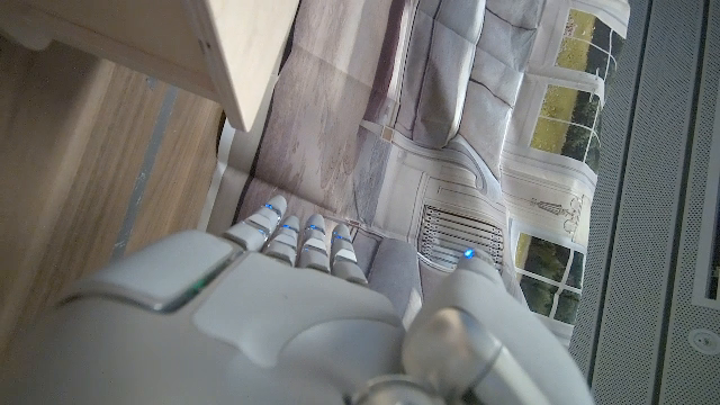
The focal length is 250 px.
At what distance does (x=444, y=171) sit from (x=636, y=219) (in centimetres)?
116.2

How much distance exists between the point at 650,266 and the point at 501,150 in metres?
0.99

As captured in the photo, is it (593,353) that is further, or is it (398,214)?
(593,353)

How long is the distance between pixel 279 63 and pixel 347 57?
129 mm

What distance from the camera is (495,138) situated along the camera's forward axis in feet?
2.00

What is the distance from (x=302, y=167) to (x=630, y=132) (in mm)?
1662

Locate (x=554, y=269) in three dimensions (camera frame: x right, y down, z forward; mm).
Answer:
(489, 138, 615)

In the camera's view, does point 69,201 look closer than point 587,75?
Yes

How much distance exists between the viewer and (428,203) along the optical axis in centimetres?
54.5

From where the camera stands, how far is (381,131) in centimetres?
51.3

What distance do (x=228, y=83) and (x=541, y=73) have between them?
31.05 inches

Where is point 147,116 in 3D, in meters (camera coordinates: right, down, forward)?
(-0.185, -0.076, 0.223)

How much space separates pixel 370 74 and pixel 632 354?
1429mm

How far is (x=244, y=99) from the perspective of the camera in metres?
0.12

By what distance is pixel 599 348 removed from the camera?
3.608 feet

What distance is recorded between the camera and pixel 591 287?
3.866 feet

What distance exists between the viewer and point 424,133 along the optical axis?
1.815ft

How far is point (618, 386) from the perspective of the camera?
39.92 inches

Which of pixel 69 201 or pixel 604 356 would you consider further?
pixel 604 356

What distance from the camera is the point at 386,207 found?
1.708 feet

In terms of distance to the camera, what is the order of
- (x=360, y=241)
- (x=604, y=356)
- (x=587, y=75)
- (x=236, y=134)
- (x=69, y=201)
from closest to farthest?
(x=69, y=201) < (x=236, y=134) < (x=360, y=241) < (x=587, y=75) < (x=604, y=356)

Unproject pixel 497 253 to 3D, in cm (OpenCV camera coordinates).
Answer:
(30.3, 8.9, 53.1)

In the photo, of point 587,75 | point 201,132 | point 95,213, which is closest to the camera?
point 95,213
